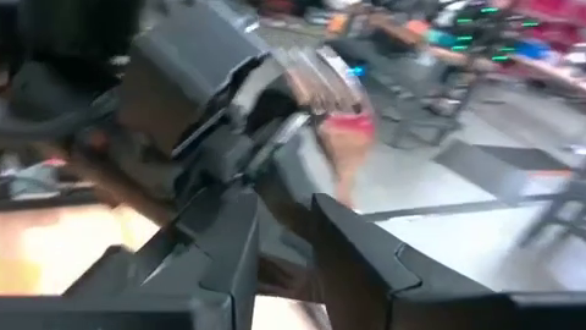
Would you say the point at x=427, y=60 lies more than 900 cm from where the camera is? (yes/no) no
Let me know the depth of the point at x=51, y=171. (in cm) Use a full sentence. From where the picture was taken, the point at x=51, y=171 is about 54.1 cm away.
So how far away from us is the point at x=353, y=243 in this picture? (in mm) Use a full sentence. The point at x=353, y=243 has a depth from the camera of 76 mm.
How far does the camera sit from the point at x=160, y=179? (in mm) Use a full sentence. The estimated depth of the point at x=160, y=179 from the camera is 166 mm.
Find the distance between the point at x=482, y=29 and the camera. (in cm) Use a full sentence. From the viewpoint of this photo, the point at x=482, y=29 is 323.9 cm away.
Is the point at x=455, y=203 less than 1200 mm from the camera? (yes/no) no
